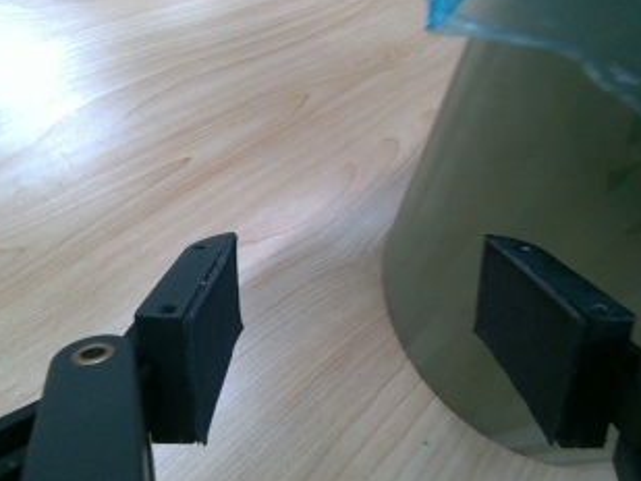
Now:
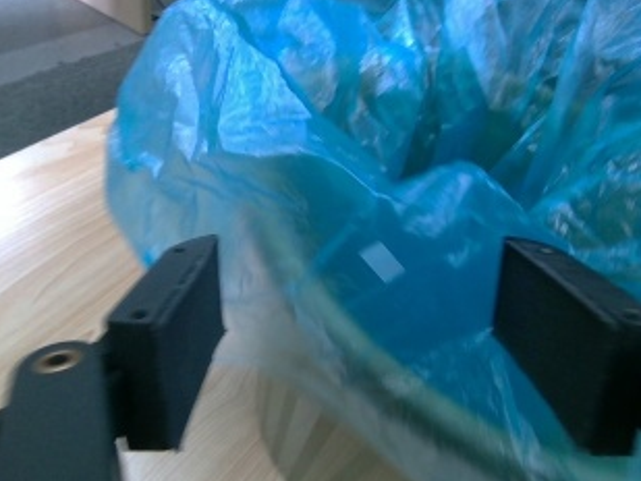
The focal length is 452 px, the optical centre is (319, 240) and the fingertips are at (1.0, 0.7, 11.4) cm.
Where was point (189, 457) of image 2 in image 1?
[296, 318]
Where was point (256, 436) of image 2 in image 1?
[381, 309]
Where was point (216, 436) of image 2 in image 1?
[331, 300]
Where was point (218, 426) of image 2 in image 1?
[334, 290]
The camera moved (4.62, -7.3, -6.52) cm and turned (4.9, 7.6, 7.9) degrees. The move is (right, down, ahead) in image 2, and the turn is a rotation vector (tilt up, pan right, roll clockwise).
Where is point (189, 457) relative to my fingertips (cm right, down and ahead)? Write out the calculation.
Same point in image 1: (296, 318)
Lens distortion: small
Without the rotation = (296, 318) rotated by (-4.9, -7.6, -7.9) degrees = (248, 367)
Shift in y = 367 - 457 = -90 px
Pixels from centre = 367 - 240 = 127 px
Depth = (focal length * move down - pixels from centre * move ahead) / shift = (452 * (-7.3) - 127 * (-6.52)) / (-90) = (-3299.6 - (-828.04)) / (-90) = -2471.56 / (-90) = 27.5 cm
Right of the camera = (x - centre x) * depth / focal length = (189 - 319) * 27.5 / 452 = -7.9 cm
Down from the camera = (y - centre y) * depth / focal length = (457 - 240) * 27.5 / 452 = 13.2 cm
Offset = (right, down, depth) - fingertips = (-7.9, 13.2, 27.5) - (1.0, 0.7, 11.4) = (-8.9, 12.5, 16.1) cm
Between the fingers? no
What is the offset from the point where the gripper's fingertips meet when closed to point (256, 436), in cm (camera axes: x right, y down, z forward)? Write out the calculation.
Same point in image 1: (381, 309)
Lens distortion: small
Without the rotation = (381, 309) rotated by (-4.9, -7.6, -7.9) degrees = (333, 343)
Shift in y = 343 - 436 = -93 px
Pixels from centre = 343 - 240 = 103 px
Depth = (focal length * move down - pixels from centre * move ahead) / shift = (452 * (-7.3) - 103 * (-6.52)) / (-93) = (-3299.6 - (-671.56)) / (-93) = -2628.04 / (-93) = 28.3 cm
Right of the camera = (x - centre x) * depth / focal length = (256 - 319) * 28.3 / 452 = -3.9 cm
Down from the camera = (y - centre y) * depth / focal length = (436 - 240) * 28.3 / 452 = 12.3 cm
Offset = (right, down, depth) - fingertips = (-3.9, 12.3, 28.3) - (1.0, 0.7, 11.4) = (-4.9, 11.6, 16.9) cm
Between the fingers? no
